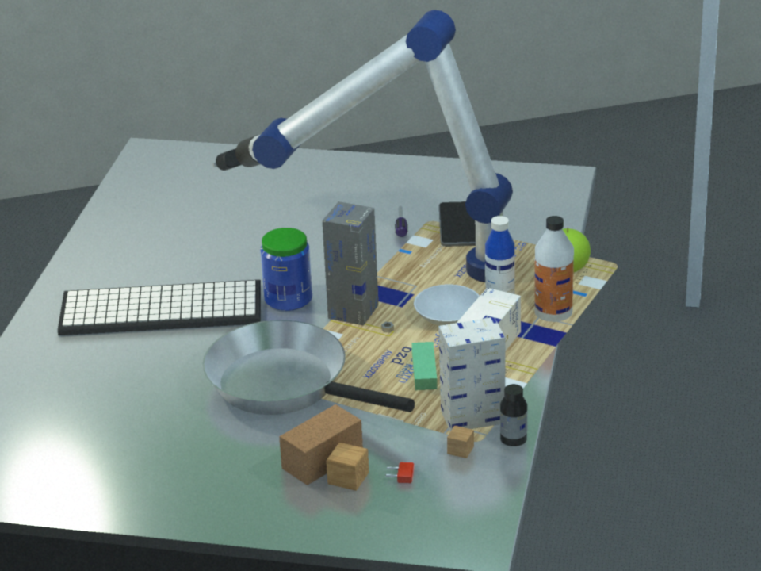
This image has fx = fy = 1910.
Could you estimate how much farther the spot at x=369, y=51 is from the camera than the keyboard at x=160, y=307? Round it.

2.2 metres

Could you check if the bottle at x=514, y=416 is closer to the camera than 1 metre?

no

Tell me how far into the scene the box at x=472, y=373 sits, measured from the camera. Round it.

3.0 metres

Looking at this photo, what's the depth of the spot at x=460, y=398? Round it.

3.1 metres

